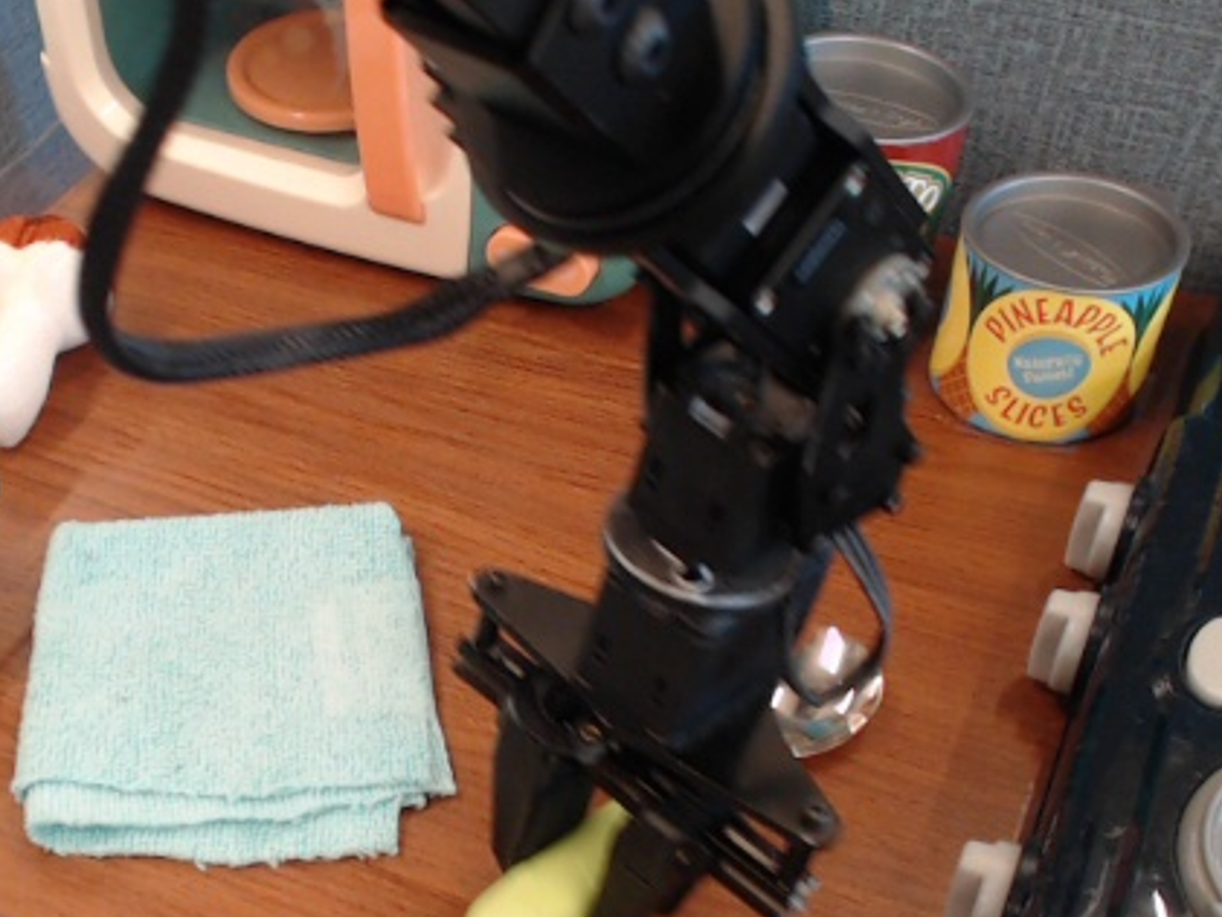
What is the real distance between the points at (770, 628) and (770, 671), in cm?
2.0
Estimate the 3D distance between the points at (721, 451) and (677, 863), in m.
0.098
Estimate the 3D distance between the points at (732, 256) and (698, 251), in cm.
1.3
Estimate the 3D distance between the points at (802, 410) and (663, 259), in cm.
7.6
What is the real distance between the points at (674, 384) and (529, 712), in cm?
9.4
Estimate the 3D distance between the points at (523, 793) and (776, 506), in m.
0.104
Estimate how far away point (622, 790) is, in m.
0.395
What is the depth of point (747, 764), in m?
0.374
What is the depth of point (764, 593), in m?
0.343
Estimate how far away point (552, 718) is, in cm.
39.9
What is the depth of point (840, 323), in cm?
29.4
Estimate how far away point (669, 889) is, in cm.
38.5
